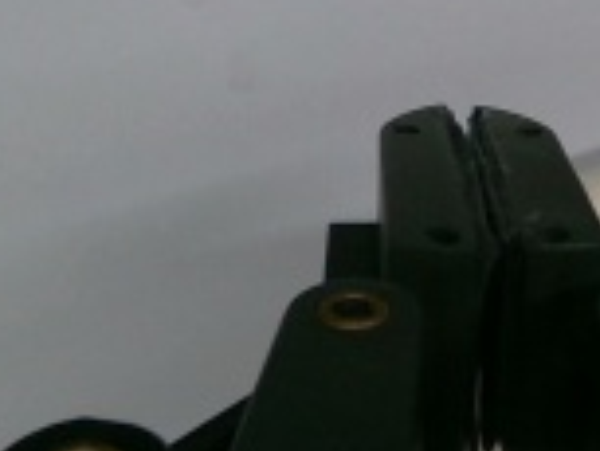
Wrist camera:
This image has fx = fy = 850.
Depth estimate for the spot at (72, 350), please. Use inches. Leave out the unit.
5.7
Please determine how far apart the spot at (515, 103) and the spot at (245, 174) are. Use inches. Leave out the unit.
2.3
Estimate the distance between the camera and the spot at (425, 252). Use inches. Leave out the unit.
3.3
Which object has the greater depth, the spot at (547, 158) or the spot at (323, 29)?
spot at (323, 29)
What's the distance to the spot at (162, 162) from the camera position in inches? Leave out the unit.
6.3
Would you say the spot at (515, 103) lies more than 15 inches from where the camera is? (Y/N)
N
distance camera the spot at (245, 174)
Use inches. Leave out the unit.
6.3
